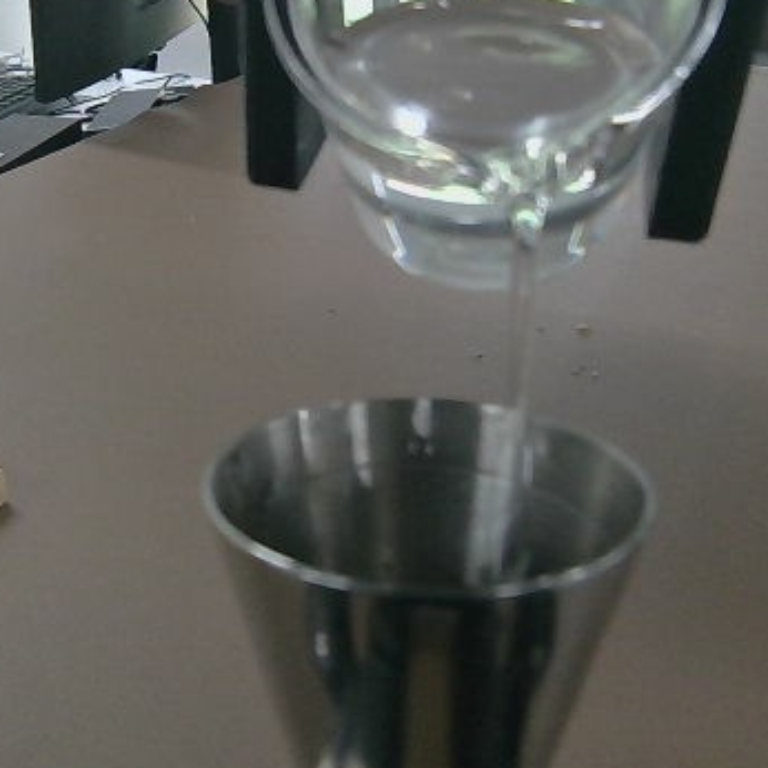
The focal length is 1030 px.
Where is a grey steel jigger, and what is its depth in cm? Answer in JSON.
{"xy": [427, 551], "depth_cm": 12.6}
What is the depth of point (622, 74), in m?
0.132
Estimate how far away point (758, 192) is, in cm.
79.2
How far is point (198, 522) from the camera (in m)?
0.426
